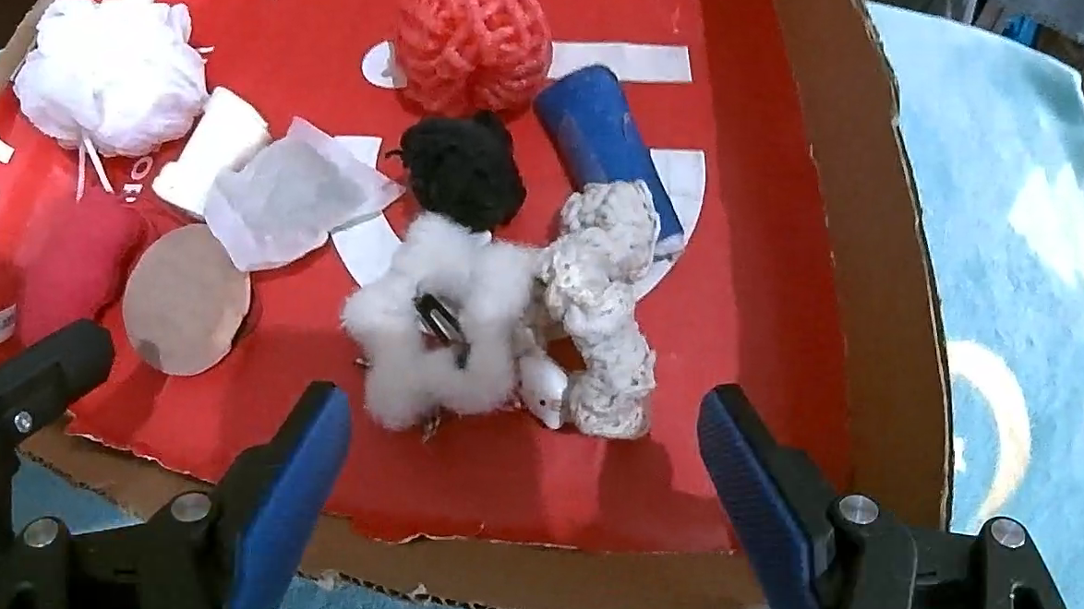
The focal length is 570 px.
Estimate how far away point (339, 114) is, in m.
0.216
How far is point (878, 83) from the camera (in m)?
0.113
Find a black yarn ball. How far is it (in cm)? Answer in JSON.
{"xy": [461, 163], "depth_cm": 15.7}
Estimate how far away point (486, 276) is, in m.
0.147
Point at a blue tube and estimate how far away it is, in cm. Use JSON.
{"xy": [584, 113], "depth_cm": 18.8}
